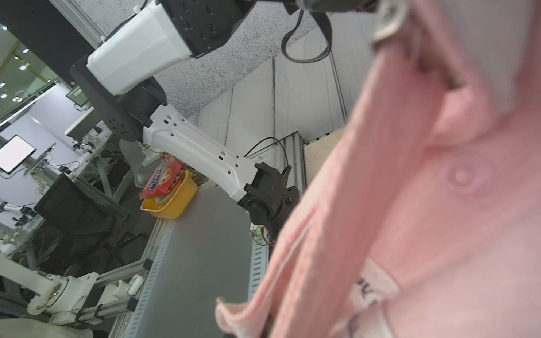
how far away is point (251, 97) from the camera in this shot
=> Approximately 70.3 centimeters.
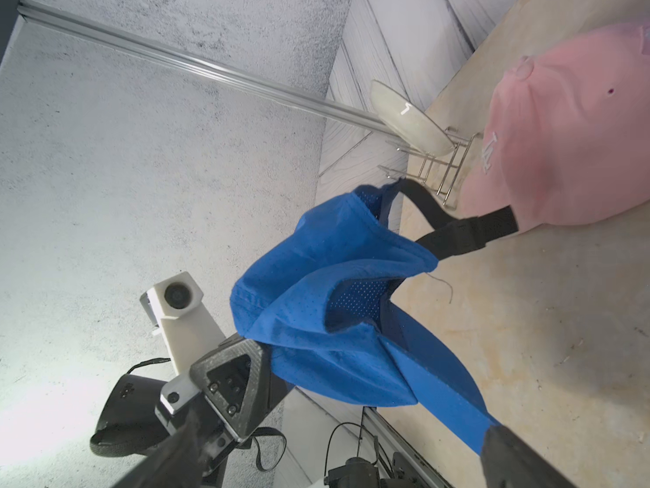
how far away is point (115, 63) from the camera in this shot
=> Approximately 73.4 centimeters.
